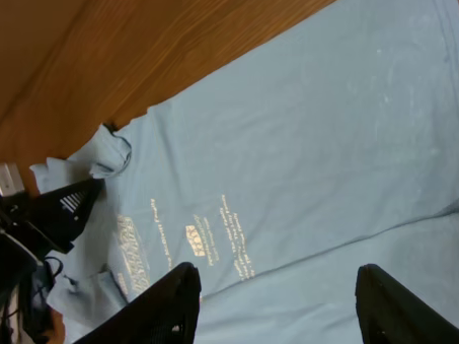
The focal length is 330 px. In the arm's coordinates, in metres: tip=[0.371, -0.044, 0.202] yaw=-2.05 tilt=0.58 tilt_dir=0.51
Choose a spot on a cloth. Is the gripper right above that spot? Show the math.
Cloth: at (298, 175)
Going straight down, the gripper lands at: (396, 174)
Error right in the picture ~ -0.093 m
Error up in the picture ~ -0.008 m
Picture right, in the arm's axes = (cos(yaw), sin(yaw)) = (cos(-2.05), sin(-2.05)) = (-0.461, -0.887)
Picture up, in the arm's axes = (-sin(yaw), cos(yaw)) = (0.887, -0.461)
Move = error right * picture right + error up * picture up = -0.093 * (-0.461, -0.887) + (-0.008) * (0.887, -0.461) = (0.036, 0.086) m
Target = tip + move = (0.371, -0.044) + (0.036, 0.086) = (0.407, 0.042) m
Length of the move = sqrt(0.036**2 + 0.086**2) = 0.093 m
Lined up (within 0.02 m)? 0.093 >= 0.02, so no
